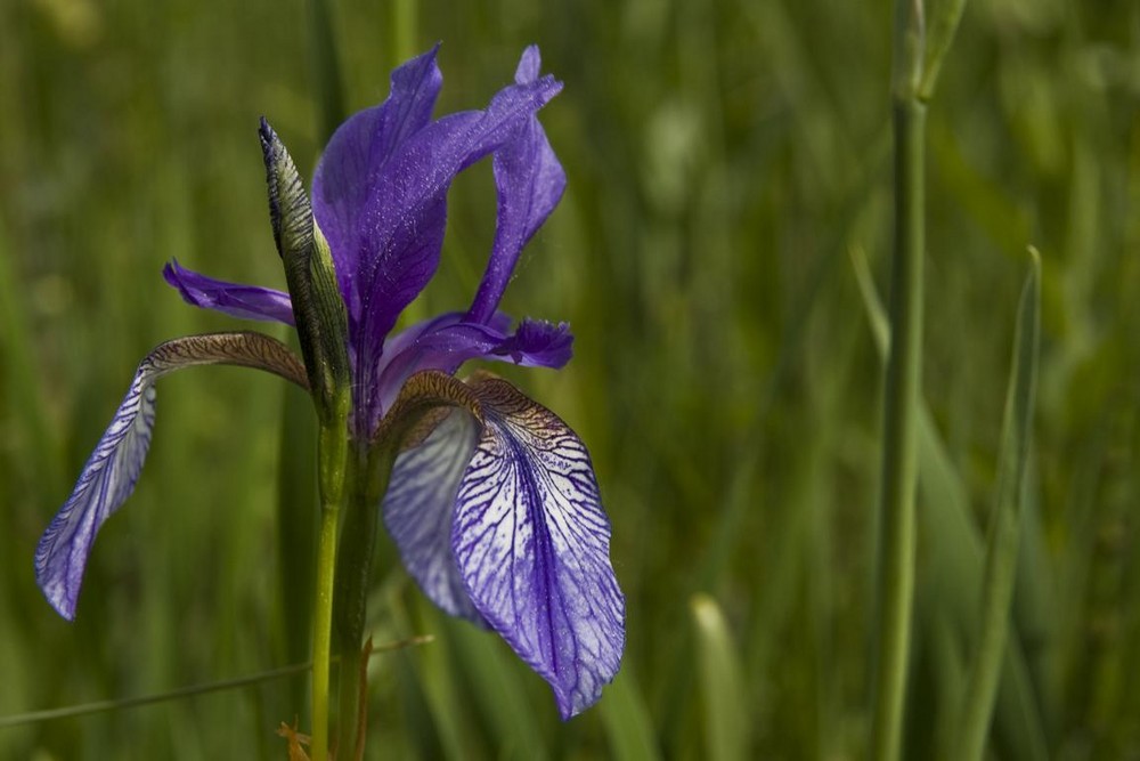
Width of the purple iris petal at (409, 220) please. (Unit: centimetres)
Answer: I'd say 1.6 centimetres.
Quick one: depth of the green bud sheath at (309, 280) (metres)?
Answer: Looks like 0.244 metres.
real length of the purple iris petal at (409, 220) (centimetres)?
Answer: I'd put the purple iris petal at (409, 220) at 4.6 centimetres.
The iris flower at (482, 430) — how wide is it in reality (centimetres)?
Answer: roughly 6.9 centimetres
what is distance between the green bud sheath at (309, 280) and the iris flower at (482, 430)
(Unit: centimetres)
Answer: I get 3.0 centimetres.
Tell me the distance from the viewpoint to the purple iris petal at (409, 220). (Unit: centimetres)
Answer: Around 26.1 centimetres.
